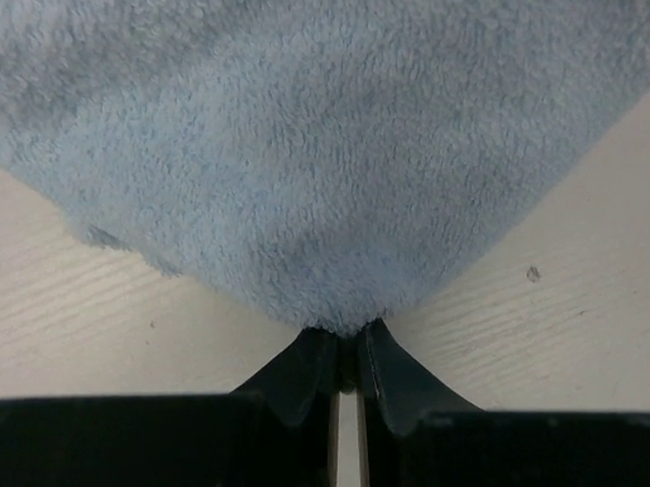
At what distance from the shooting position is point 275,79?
0.410 ft

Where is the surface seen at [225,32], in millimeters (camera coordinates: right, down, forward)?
(-24, -52, 124)

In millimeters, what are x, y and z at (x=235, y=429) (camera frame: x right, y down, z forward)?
(-6, 12, 33)

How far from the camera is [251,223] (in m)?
0.131

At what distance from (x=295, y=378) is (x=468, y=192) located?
71mm

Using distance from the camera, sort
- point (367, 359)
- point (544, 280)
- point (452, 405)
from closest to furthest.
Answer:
point (452, 405) → point (367, 359) → point (544, 280)

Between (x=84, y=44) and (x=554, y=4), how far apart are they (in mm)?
114

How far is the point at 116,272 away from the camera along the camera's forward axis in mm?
156

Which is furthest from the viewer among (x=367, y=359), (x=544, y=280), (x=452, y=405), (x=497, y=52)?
(x=544, y=280)

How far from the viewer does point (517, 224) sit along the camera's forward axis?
0.145 metres

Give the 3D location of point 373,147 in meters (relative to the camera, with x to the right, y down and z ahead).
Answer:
(0.013, -0.025, 0.129)

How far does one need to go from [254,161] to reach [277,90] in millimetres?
19

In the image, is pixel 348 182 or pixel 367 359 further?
pixel 348 182

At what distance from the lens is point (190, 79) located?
0.129 metres

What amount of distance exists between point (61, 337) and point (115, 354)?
1.8 centimetres

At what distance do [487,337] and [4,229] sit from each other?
15.2 cm

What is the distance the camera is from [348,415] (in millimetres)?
90

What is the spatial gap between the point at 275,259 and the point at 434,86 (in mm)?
60

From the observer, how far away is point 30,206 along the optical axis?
0.507 ft

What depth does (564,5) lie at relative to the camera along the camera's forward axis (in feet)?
0.382

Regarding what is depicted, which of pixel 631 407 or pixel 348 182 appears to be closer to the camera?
pixel 348 182

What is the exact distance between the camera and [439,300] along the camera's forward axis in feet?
0.494

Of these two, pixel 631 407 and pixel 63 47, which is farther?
pixel 631 407
